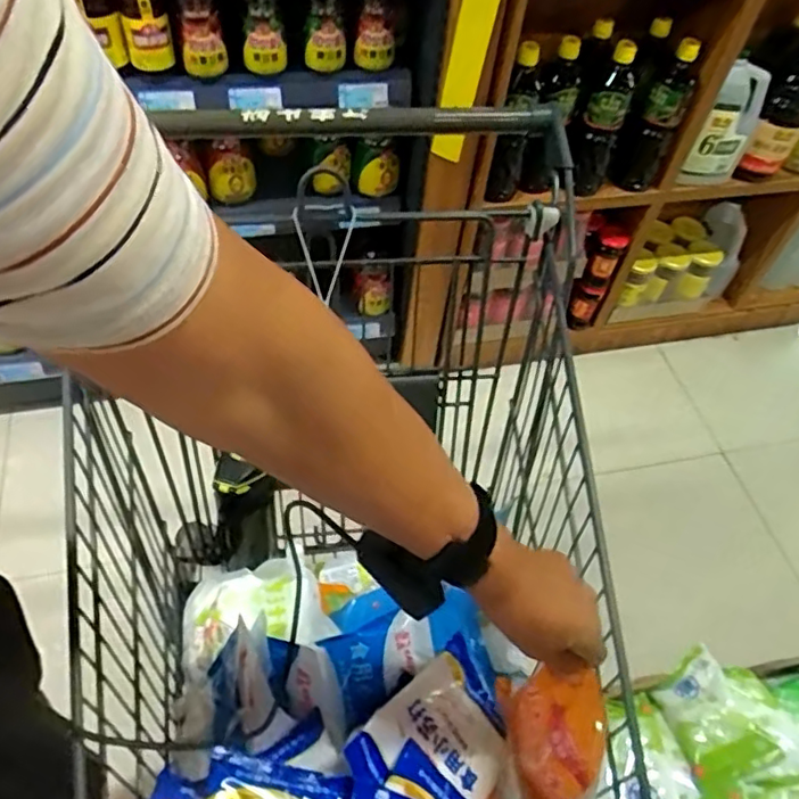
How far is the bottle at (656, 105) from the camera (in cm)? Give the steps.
Edges: (695, 37), (624, 190)
True size ≈ 29.4 cm
Apparent size = √((695 - 624)² + (190 - 37)²) = 169 px
Focal length ≈ 650 px
Distance = focal length · true size / apparent size = 650 · 29.4 / 169 = 113.1 cm
